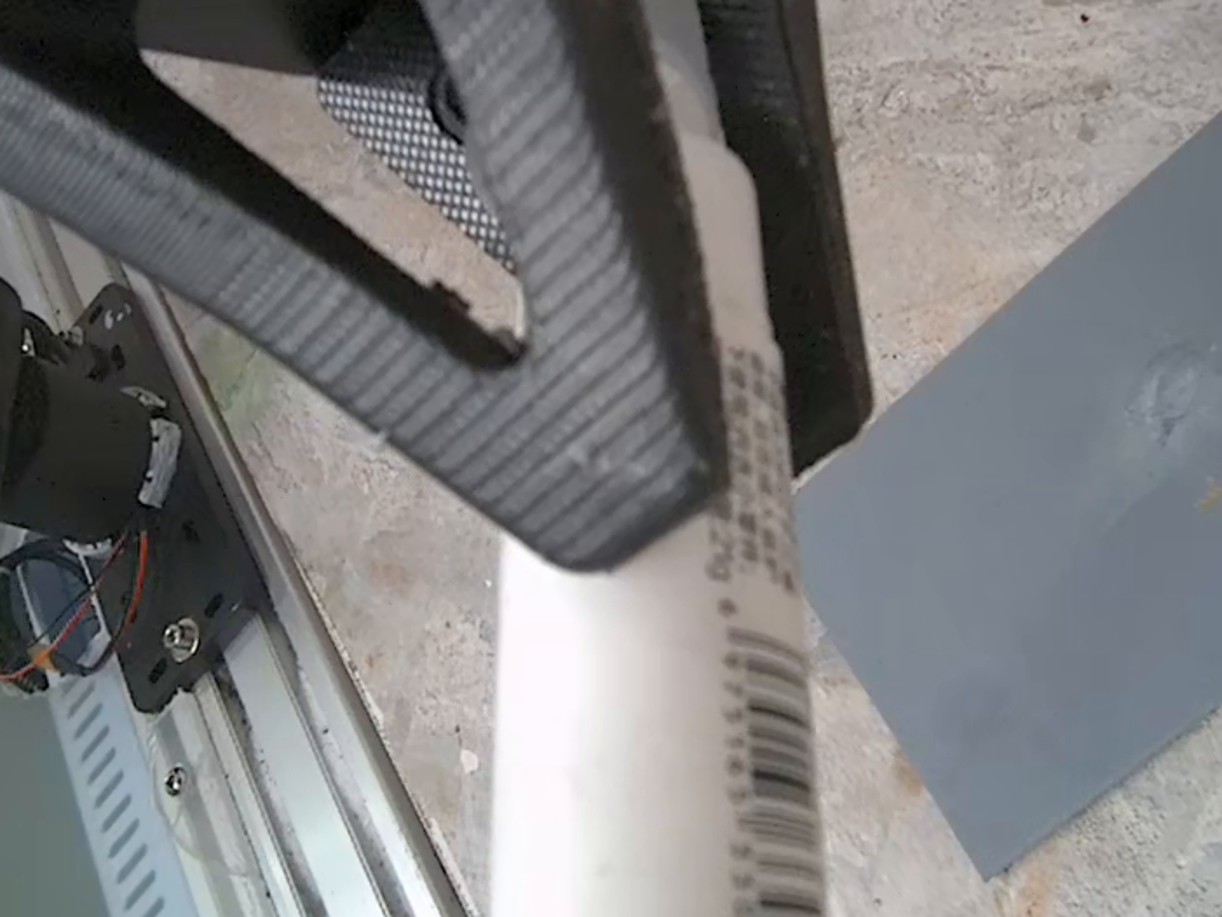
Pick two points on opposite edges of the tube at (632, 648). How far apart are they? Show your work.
True size ≈ 2.3 cm
Endpoints: (495, 648), (806, 648)
Apparent size = 806 - 495 = 311 px
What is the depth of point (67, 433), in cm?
45.9
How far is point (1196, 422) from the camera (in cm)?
29.8
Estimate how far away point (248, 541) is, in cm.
47.3
